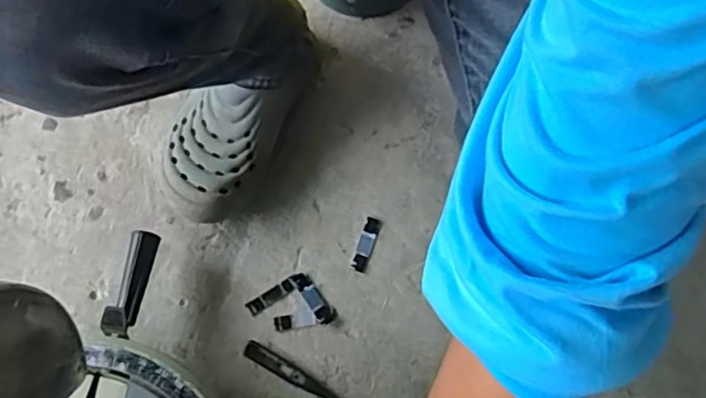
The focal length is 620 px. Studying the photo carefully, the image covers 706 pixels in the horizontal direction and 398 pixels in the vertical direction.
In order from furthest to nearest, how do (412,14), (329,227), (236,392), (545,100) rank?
(412,14) > (329,227) > (236,392) > (545,100)

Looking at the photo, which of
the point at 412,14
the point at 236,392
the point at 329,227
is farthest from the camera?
the point at 412,14

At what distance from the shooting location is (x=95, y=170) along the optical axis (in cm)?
72.5

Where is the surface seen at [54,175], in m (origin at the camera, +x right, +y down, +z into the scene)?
(-0.348, -0.028, 0.721)

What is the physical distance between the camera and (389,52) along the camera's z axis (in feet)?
2.56

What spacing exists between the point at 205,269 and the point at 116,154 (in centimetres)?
18.0

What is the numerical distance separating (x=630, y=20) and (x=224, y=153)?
0.52m

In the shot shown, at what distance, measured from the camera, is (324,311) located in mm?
667

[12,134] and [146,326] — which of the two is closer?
[146,326]

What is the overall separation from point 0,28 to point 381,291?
18.60 inches

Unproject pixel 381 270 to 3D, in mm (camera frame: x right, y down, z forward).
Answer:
(31, 80, 686)

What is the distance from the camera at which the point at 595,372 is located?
0.27 meters

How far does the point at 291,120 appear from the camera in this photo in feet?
2.43

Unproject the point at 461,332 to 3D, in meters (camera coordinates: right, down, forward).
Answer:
(0.053, 0.065, 0.301)

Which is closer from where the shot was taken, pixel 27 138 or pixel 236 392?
pixel 236 392

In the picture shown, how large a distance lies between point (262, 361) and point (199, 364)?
0.220ft

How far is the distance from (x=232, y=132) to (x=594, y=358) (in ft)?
1.61

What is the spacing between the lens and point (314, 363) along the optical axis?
0.65m

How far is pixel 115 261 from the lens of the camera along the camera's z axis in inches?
26.97

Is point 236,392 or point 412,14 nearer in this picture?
point 236,392

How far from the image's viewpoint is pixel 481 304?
0.29 metres

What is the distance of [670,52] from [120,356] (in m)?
0.54

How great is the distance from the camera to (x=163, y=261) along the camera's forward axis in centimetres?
68.7
